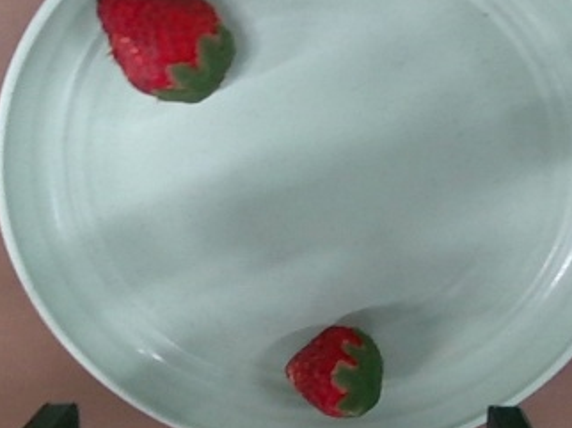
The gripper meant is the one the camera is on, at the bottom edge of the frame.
Q1. Checking alignment with the plate at [501, 80]: does the arm go left or right? Reply in plain English.
A1. right

Q2. What vertical offset, in the gripper frame, lies between the plate at [501, 80] and the gripper's approach axis? (in cm) Roughly is fine. Reply in plain English.
A2. You need 8 cm up.

Q3. Given the gripper's current pointing direction, how far ahead of the fingertips is the plate at [501, 80]? (in cm) Roughly is fine. Reply in plain English.
A3. That'd be 6 cm.

